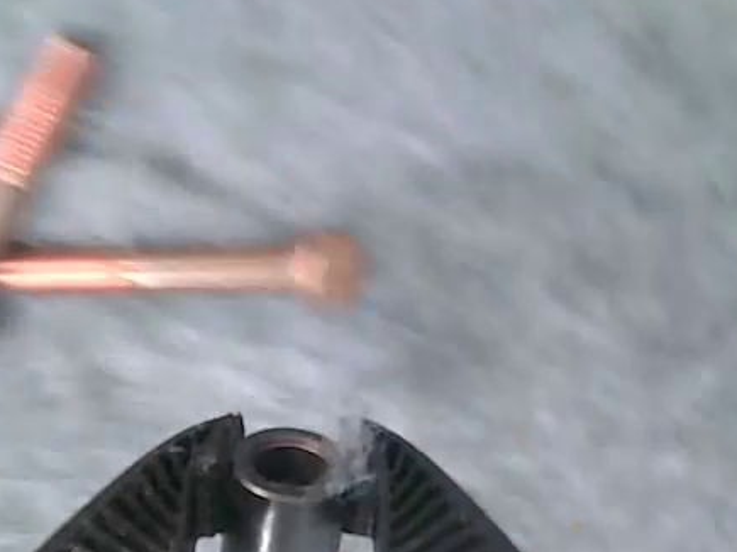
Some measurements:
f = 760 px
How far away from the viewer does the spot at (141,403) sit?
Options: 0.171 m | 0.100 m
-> 0.171 m
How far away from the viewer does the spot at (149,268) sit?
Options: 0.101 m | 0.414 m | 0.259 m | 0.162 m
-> 0.162 m
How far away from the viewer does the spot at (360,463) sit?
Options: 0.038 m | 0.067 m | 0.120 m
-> 0.120 m
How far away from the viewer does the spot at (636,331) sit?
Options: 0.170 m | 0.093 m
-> 0.170 m
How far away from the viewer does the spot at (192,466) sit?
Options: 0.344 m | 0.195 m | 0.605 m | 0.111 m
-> 0.111 m
